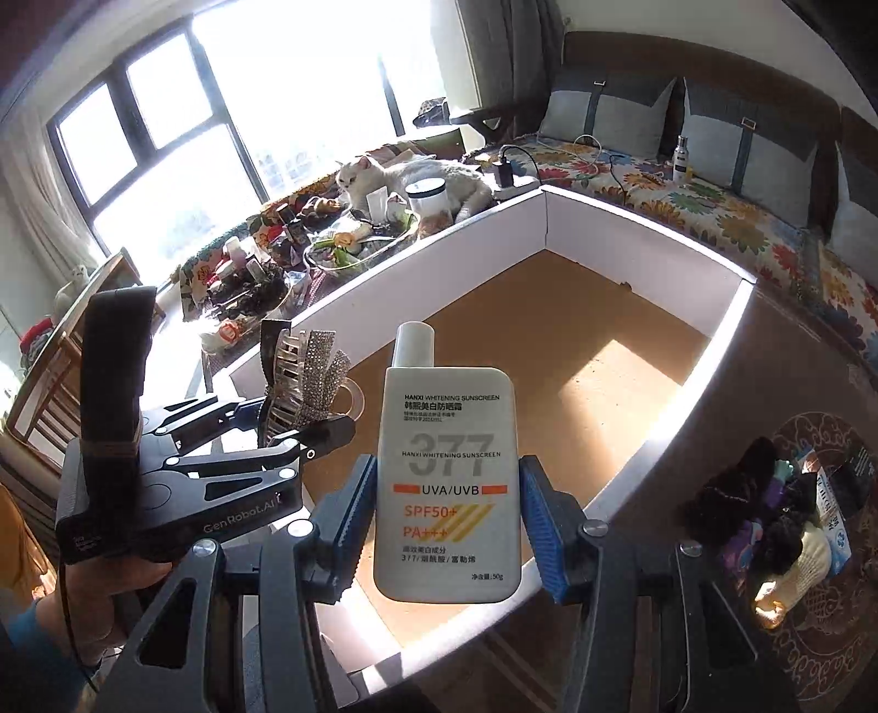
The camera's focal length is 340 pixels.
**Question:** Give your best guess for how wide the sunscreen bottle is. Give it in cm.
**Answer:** Around 4.9 cm across.

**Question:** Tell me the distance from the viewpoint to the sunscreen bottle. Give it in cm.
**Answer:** Roughly 11.2 cm from the viewpoint.

